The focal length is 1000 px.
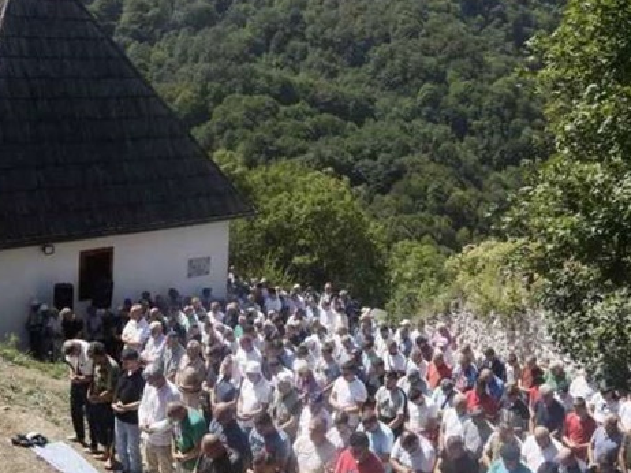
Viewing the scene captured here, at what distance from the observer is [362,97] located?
5550 centimetres

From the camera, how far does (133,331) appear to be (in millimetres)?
14238

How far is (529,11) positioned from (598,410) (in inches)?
2150

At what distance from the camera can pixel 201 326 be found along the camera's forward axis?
1452cm

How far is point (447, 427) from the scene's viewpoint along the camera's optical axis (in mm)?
10166

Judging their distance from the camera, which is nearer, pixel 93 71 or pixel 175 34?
pixel 93 71

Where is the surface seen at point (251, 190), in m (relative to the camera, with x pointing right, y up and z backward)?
(-2.23, 1.60, -34.93)

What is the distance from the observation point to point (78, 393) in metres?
11.3

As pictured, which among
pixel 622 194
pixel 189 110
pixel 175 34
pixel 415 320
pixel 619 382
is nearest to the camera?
pixel 622 194

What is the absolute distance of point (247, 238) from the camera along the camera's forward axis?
33.2 metres

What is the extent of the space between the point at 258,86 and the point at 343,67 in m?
9.36

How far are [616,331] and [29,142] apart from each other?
37.6 feet

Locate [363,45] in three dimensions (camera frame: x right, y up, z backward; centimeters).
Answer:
(292, 1150, -6021)

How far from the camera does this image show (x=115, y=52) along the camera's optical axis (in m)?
19.9

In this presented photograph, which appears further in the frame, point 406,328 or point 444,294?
point 444,294

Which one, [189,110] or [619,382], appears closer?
[619,382]

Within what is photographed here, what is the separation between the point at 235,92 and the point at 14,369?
37.7 m

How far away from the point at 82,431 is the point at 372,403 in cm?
342

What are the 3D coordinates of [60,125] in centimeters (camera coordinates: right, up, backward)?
(-470, 206, -1836)

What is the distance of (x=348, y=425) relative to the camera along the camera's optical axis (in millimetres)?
9643

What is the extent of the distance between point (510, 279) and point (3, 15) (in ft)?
36.9

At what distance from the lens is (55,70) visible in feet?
61.6

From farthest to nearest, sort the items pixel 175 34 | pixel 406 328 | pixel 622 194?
pixel 175 34 > pixel 406 328 > pixel 622 194
